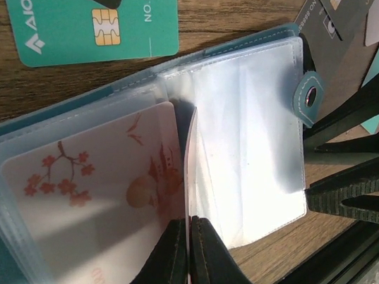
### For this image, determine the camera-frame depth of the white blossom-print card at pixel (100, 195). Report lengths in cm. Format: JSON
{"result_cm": 9.1}

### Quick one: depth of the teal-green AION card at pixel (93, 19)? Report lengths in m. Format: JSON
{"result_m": 0.085}

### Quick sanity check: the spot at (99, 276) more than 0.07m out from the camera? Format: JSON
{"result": true}

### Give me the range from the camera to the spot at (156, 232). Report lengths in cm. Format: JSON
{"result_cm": 10.7}

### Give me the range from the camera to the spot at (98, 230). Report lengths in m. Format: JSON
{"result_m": 0.094}

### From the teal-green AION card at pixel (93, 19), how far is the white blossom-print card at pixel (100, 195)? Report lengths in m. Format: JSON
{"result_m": 0.056}

